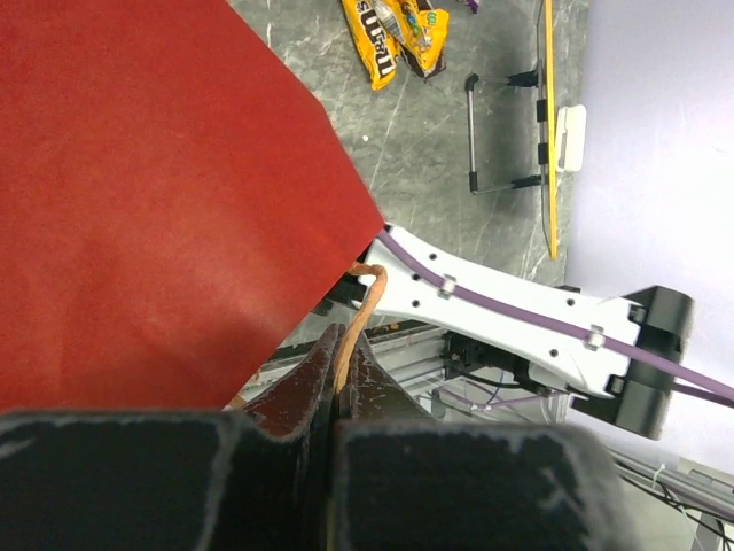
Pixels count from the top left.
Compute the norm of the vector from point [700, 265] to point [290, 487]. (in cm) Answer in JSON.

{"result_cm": 86.7}

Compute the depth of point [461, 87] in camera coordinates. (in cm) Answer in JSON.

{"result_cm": 58.7}

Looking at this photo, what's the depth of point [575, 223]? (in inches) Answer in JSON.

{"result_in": 34.1}

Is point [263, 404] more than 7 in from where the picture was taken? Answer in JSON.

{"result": false}

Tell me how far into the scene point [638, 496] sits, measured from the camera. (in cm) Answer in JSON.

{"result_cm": 79.1}

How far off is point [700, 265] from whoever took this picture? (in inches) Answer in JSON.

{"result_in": 28.3}

